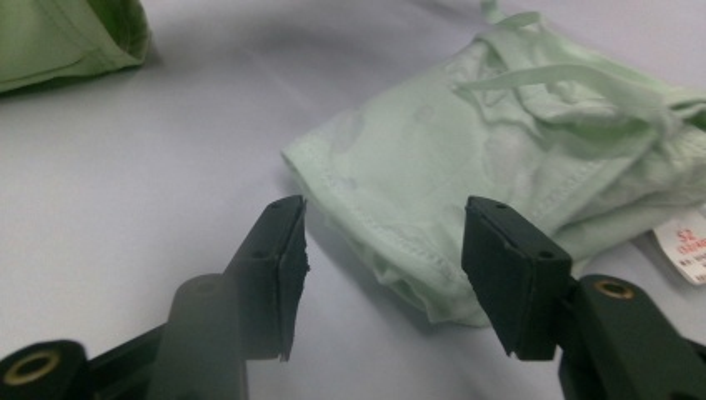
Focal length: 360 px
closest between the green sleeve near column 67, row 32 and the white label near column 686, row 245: The white label.
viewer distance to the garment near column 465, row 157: 11.6 centimeters.
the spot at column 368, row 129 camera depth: 13.9 centimeters.
